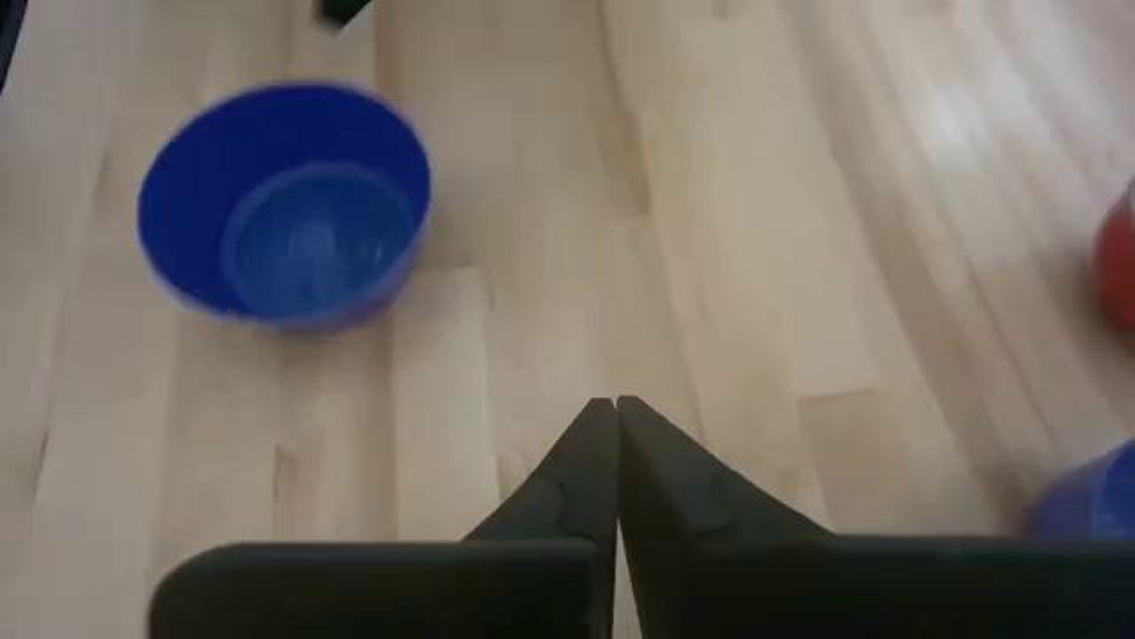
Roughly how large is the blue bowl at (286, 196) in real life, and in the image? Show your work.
Actual size ~ 11.0 cm
Edge pixels: (259, 320), (309, 84)
Size in the image = sqrt((309 - 259)**2 + (320 - 84)**2) = 241 px
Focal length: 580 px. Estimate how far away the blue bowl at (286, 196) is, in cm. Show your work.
Depth = focal length * actual size / size in the image = 580 * 11.0 / 241 = 26.5 cm
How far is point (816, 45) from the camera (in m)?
0.354
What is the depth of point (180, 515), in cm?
23.3
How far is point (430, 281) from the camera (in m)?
0.279
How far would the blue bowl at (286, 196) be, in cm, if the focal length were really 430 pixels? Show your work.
Depth = focal length * actual size / size in the image = 430 * 11.0 / 241 = 19.6 cm
